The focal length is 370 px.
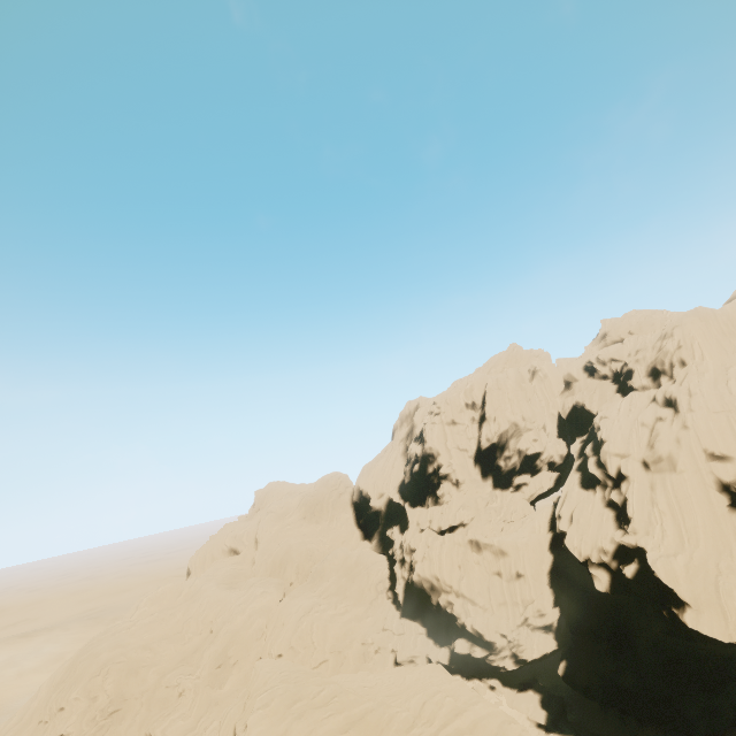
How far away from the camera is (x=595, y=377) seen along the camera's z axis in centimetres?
6219

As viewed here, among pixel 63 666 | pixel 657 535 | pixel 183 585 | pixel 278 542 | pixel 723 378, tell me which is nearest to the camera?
pixel 657 535

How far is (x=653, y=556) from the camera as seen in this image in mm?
32250

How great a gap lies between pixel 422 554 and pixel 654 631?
25.9 metres

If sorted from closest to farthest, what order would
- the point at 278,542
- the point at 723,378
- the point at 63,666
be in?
1. the point at 723,378
2. the point at 63,666
3. the point at 278,542

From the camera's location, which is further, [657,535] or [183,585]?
[183,585]

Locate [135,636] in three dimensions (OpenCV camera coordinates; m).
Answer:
(-33.74, 38.90, 53.31)

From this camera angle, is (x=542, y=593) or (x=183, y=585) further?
(x=183, y=585)

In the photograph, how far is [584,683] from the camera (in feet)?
127

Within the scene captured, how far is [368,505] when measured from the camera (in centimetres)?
7769

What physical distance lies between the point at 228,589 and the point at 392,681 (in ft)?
116

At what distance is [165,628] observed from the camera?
55.0 meters

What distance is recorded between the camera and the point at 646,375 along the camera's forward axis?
5062 centimetres

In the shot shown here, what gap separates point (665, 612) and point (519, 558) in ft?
55.3

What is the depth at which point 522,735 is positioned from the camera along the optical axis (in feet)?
100

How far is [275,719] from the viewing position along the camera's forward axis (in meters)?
28.4

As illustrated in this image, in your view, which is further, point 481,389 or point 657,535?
point 481,389

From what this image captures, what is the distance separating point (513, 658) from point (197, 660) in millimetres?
42832

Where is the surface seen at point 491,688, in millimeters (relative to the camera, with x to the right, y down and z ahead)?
(15548, 40279, 46281)

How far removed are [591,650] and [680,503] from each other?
1961cm

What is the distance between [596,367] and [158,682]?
79958 millimetres

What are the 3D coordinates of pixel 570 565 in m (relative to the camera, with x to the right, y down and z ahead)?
(24.61, 23.92, 44.62)

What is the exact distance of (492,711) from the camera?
32031 millimetres
